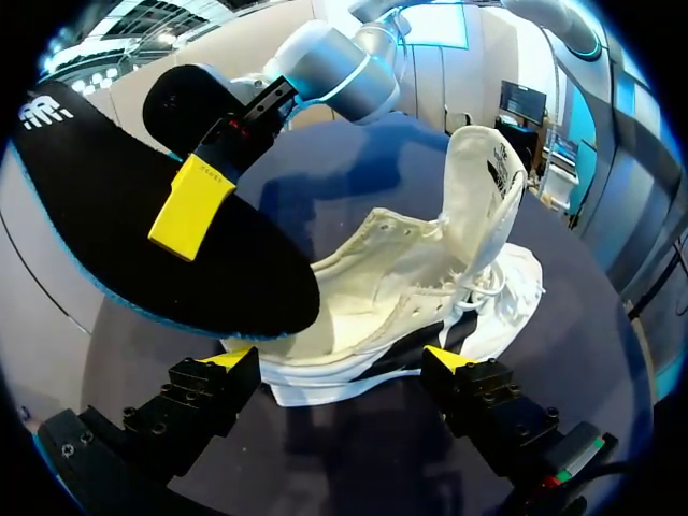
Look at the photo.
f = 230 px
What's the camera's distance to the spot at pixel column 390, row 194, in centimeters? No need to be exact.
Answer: About 36 cm from the camera.
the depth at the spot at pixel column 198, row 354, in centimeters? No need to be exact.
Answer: Maybe 21 cm.
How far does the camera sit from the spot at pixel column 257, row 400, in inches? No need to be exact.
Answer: Close to 7 in.
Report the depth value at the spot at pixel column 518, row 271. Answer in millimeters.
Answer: The depth is 146 mm.
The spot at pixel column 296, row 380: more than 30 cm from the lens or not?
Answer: No.
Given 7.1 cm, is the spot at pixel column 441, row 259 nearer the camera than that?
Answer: No.
